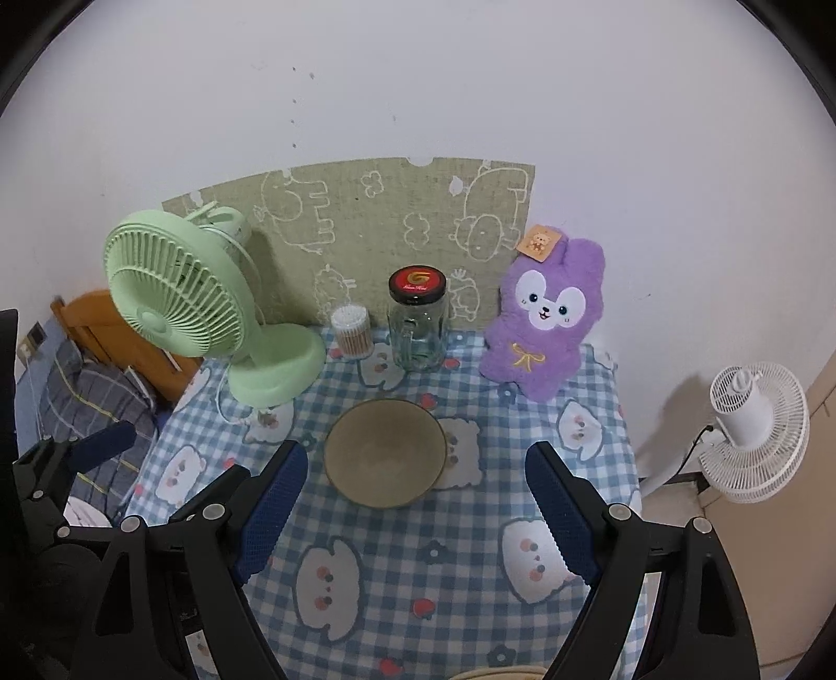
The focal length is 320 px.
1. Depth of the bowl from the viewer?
The depth is 35.2 centimeters.
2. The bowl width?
About 12.8 centimeters.
